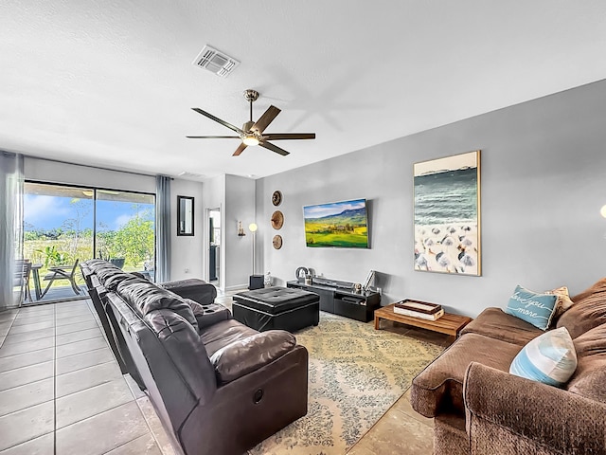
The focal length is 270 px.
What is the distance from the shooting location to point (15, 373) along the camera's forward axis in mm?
2631

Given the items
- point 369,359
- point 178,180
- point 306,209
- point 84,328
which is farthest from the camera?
point 178,180

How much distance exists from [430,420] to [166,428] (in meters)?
1.80

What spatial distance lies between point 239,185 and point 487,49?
5.51 m

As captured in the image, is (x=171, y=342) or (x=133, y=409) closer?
(x=171, y=342)

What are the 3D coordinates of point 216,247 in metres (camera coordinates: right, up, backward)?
(-2.34, -0.55, -7.33)

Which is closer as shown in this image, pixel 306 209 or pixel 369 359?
pixel 369 359

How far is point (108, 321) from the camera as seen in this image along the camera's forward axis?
243 centimetres

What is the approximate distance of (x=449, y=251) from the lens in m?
3.60

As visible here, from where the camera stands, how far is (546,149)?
2.95 metres

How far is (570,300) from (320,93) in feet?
10.3

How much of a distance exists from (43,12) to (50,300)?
18.3ft

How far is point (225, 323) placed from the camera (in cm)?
271

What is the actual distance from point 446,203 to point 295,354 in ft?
9.58

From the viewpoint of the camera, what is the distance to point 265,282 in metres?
6.53

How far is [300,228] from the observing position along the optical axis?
19.4 feet

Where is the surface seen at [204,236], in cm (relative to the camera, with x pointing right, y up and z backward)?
(-268, -24, -735)

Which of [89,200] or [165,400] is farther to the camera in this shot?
[89,200]

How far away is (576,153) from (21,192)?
27.1 feet

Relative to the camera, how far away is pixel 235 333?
95.4 inches

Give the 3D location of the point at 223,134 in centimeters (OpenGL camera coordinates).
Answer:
(-116, 136, -396)

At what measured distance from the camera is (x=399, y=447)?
5.61 ft

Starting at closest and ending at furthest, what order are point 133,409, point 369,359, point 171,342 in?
1. point 171,342
2. point 133,409
3. point 369,359
